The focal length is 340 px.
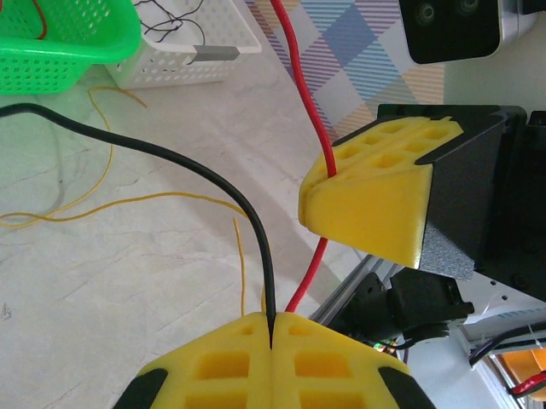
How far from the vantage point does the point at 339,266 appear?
0.520 meters

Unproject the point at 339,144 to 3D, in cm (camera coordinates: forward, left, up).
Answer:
(13.7, -2.9, 2.5)

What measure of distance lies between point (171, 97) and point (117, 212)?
190 mm

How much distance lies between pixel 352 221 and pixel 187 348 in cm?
6.3

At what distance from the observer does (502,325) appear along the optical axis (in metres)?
0.636

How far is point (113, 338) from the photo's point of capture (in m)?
0.269

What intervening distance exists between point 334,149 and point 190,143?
0.321 metres

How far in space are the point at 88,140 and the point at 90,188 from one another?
0.180 feet

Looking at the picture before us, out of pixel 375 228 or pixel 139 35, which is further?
pixel 139 35

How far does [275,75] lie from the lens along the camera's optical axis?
2.160 ft

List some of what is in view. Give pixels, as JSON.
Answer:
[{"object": "black wire", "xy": [214, 182]}, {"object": "yellow wire", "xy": [129, 200]}]

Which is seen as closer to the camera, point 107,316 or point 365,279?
point 107,316

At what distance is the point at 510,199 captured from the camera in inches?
4.87

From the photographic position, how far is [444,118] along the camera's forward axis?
127 mm

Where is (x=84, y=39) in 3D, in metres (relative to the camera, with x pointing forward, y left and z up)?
(0.328, 0.182, 0.165)

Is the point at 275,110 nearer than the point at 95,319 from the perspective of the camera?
No

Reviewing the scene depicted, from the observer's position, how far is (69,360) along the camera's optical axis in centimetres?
24.4

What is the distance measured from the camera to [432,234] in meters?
0.105
